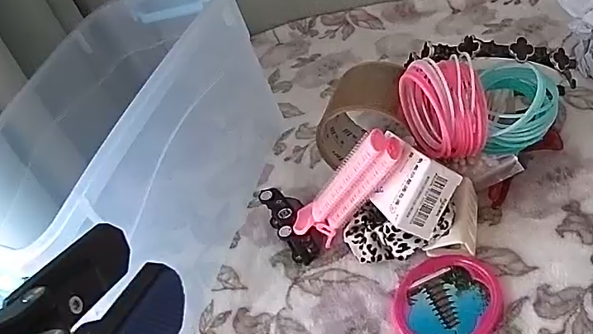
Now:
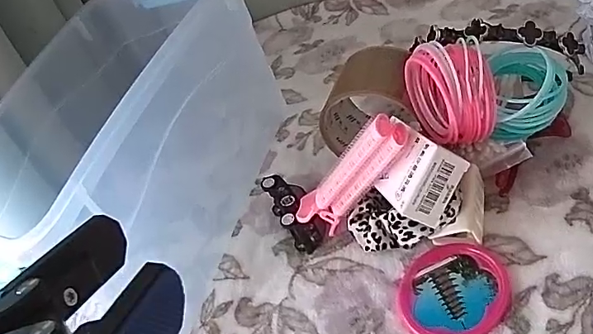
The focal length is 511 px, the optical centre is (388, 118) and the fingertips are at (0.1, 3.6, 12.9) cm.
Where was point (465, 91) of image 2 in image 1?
[458, 106]
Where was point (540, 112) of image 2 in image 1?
[531, 127]
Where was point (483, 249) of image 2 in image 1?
[476, 260]
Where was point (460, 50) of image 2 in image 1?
[453, 66]
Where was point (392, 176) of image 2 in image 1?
[387, 189]
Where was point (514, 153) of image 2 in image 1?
[506, 166]
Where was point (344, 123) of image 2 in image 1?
[341, 137]
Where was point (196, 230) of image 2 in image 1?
[196, 238]
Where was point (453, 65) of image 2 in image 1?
[446, 81]
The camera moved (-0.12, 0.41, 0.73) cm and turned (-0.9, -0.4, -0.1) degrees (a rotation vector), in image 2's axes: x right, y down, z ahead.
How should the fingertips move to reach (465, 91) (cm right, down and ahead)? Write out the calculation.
Same point in image 1: (458, 106)
Lens distortion: small
Without the rotation = (458, 106) rotated by (0.9, 0.4, 0.1) degrees = (462, 98)
Parallax in y = 98 - 91 = 7 px, too small to triangulate
Estimated depth ≈ 29.3 cm
Right of the camera = (x - centre x) * depth / focal length = (465 - 388) * 29.3 / 511 = 4.4 cm
Down from the camera = (y - centre y) * depth / focal length = (91 - 118) * 29.3 / 511 = -1.5 cm
From the fingertips = (right, down, depth) - fingertips = (4.4, -1.5, 29.3) - (0.1, 3.6, 12.9) = (4.3, -5.1, 16.4) cm
Between the fingers? no
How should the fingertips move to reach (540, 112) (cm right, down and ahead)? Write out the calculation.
Same point in image 1: (531, 127)
Lens distortion: small
Without the rotation = (531, 127) rotated by (0.9, 0.4, 0.1) degrees = (535, 119)
Parallax in y = 119 - 112 = 7 px, too small to triangulate
Estimated depth ≈ 30.5 cm
Right of the camera ≈ 9.4 cm
Down from the camera ≈ -0.3 cm
From the fingertips = (right, down, depth) - fingertips = (9.4, -0.3, 30.5) - (0.1, 3.6, 12.9) = (9.3, -3.9, 17.6) cm
Between the fingers? no
